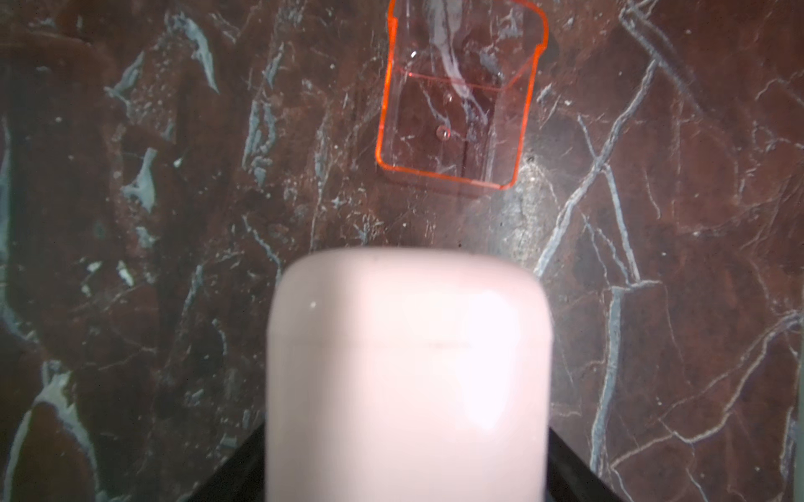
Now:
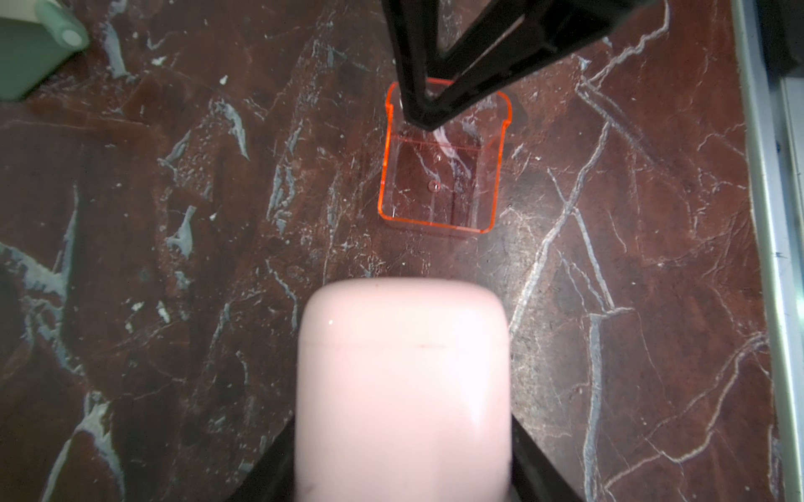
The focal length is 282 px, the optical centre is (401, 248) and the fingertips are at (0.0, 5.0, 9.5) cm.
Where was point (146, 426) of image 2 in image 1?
[115, 398]
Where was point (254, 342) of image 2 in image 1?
[232, 310]
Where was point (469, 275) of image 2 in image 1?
[479, 240]
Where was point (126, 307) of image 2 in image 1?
[81, 267]
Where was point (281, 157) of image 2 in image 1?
[257, 91]
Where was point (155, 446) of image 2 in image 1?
[127, 419]
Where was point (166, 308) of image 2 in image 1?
[128, 269]
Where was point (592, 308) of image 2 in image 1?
[615, 281]
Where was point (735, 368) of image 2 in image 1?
[763, 348]
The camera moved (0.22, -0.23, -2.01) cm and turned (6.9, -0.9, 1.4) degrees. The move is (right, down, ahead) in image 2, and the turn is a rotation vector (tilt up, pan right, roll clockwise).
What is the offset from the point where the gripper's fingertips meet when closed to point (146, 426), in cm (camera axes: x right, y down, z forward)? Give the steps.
Match in image 1: (115, 398)
Lens distortion: small
Without the rotation = (115, 398) rotated by (-6.9, 0.9, -1.4) degrees = (107, 449)
Shift in x = 107 - 146 = -39 px
Pixels from centre = 107 - 401 = -294 px
Depth = (focal length × move right - pixels from centre × move ahead) / shift = (282 × 0.22 - (-294) × (-2.01)) / (-39) = (62.04 - 590.94) / (-39) = -528.9 / (-39) = 13.6 cm
Right of the camera ≈ -12.3 cm
Down from the camera ≈ 8.1 cm
Offset = (right, down, depth) - fingertips = (-12.3, 8.1, 13.6) - (0.0, 5.0, 9.5) = (-12.3, 3.1, 4.1) cm
Between the fingers? no
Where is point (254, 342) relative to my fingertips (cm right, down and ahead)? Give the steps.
Match in image 1: (232, 310)
Lens distortion: small
Without the rotation = (232, 310) rotated by (-6.9, 0.9, -1.4) degrees = (234, 350)
Shift in x = 234 - 254 = -20 px
Pixels from centre = 234 - 401 = -167 px
Depth = (focal length × move right - pixels from centre × move ahead) / shift = (282 × 0.22 - (-167) × (-2.01)) / (-20) = (62.04 - 335.67) / (-20) = -273.63 / (-20) = 13.7 cm
Right of the camera ≈ -7.2 cm
Down from the camera ≈ 4.3 cm
Offset = (right, down, depth) - fingertips = (-7.2, 4.3, 13.7) - (0.0, 5.0, 9.5) = (-7.2, -0.7, 4.2) cm
Between the fingers? no
